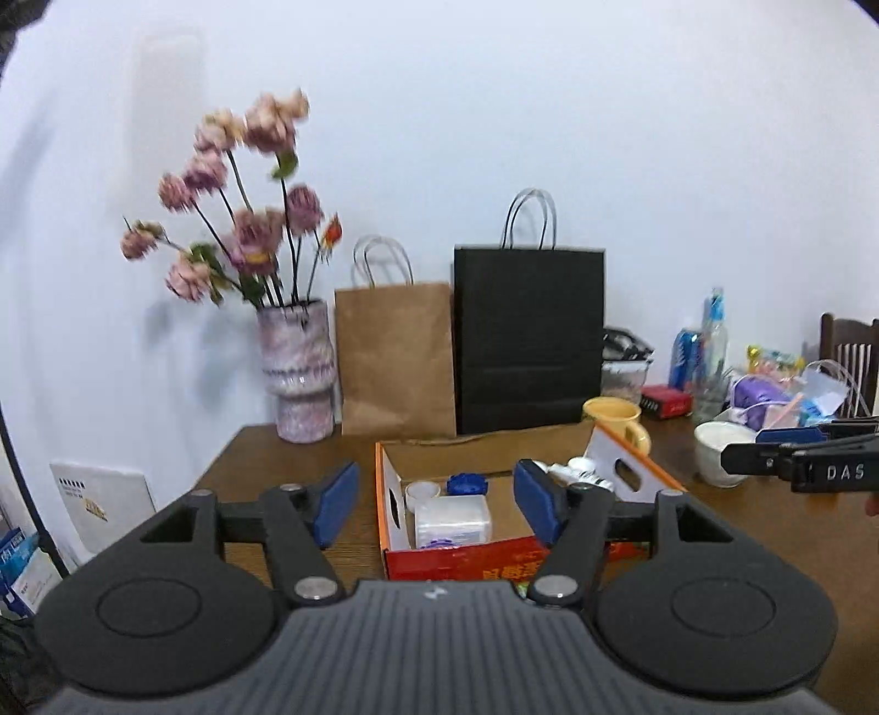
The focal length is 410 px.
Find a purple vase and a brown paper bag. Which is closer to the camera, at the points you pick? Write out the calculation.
Purple vase: at (294, 336), depth ~ 63.6 cm
Brown paper bag: at (391, 331), depth ~ 70.9 cm
Depths: 63.6 < 70.9
Closer: purple vase
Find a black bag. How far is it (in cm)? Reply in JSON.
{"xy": [529, 308], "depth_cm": 66.2}
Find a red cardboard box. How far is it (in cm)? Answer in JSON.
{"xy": [514, 554], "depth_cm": 35.3}
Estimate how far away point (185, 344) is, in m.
0.747
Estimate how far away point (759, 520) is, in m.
0.400
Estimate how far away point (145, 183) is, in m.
0.640
